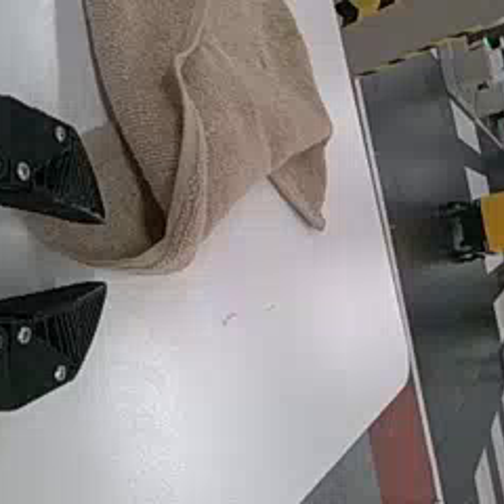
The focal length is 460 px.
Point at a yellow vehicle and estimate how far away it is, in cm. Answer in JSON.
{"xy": [494, 221], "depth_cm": 431.1}
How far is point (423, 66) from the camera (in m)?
5.17
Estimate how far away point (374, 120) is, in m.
3.34
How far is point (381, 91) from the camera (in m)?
3.62
